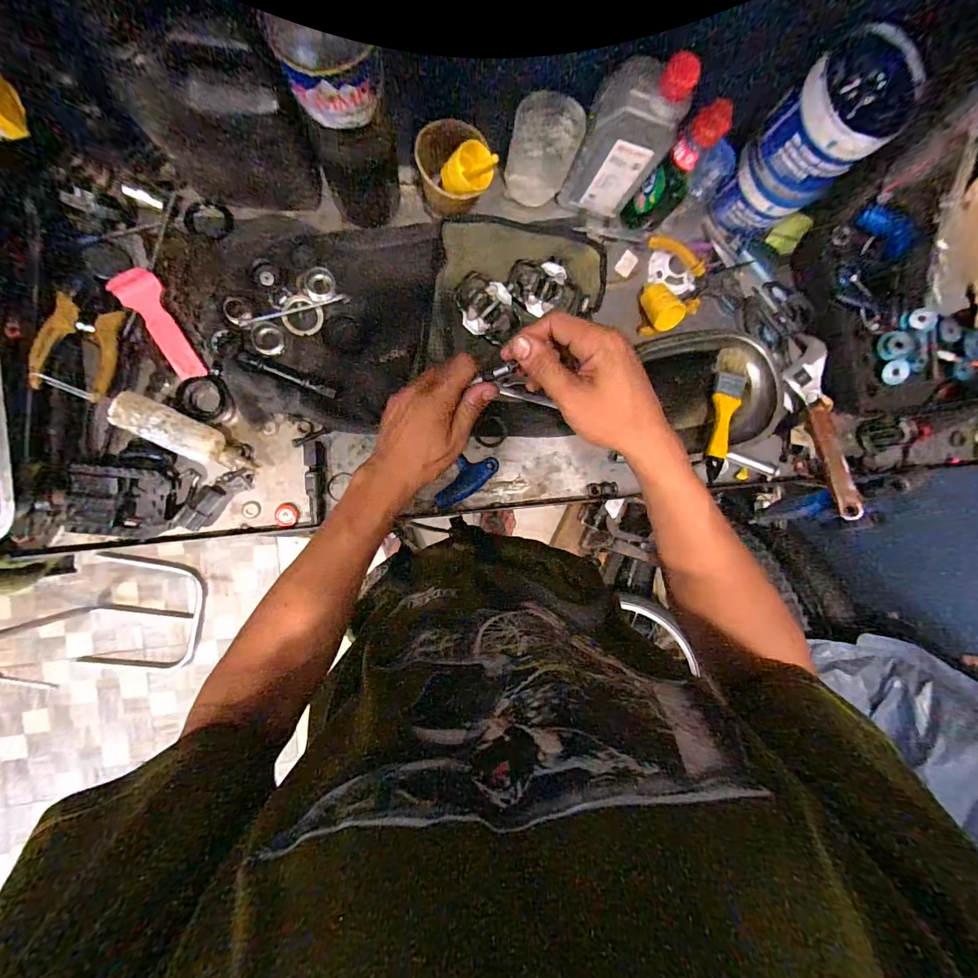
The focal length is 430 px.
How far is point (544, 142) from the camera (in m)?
0.46
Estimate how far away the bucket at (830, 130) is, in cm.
47.8
